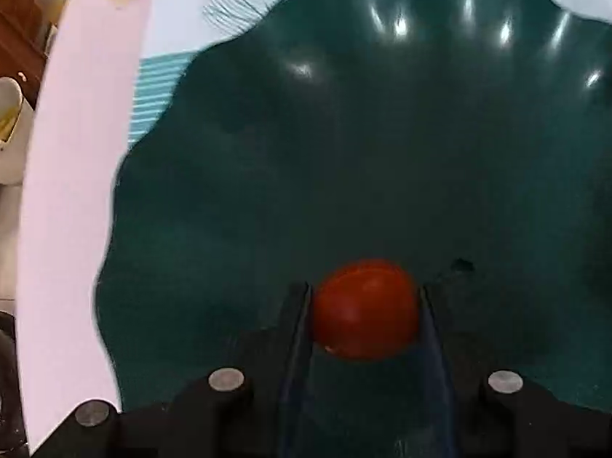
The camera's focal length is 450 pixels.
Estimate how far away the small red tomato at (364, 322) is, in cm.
11.4
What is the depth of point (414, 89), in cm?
16.8
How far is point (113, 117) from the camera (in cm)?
17.6
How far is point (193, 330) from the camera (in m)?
0.133
